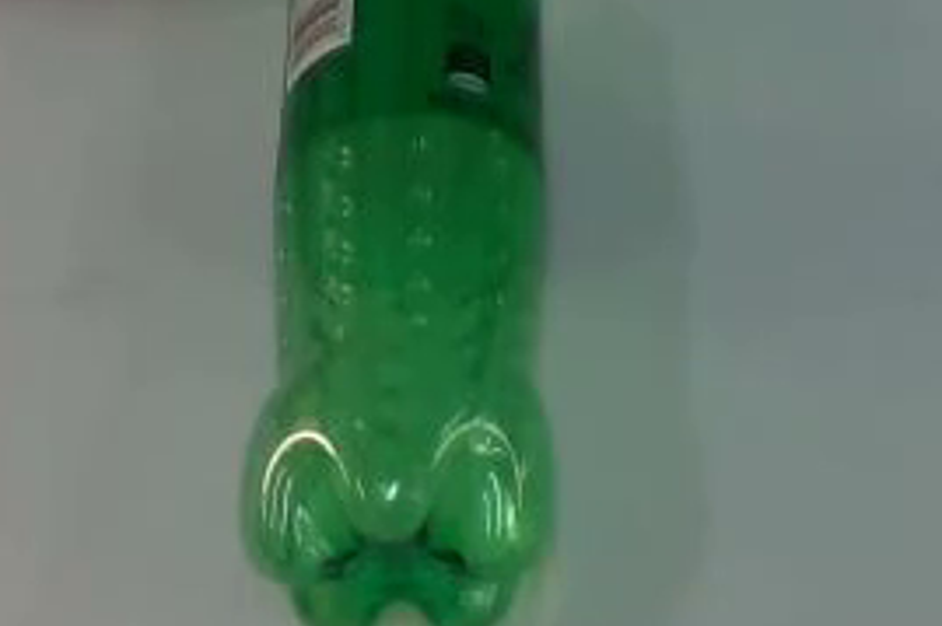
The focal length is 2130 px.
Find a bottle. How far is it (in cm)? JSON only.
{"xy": [400, 452], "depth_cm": 40.8}
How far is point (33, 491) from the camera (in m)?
0.464
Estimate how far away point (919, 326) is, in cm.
49.0
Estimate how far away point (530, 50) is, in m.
0.486
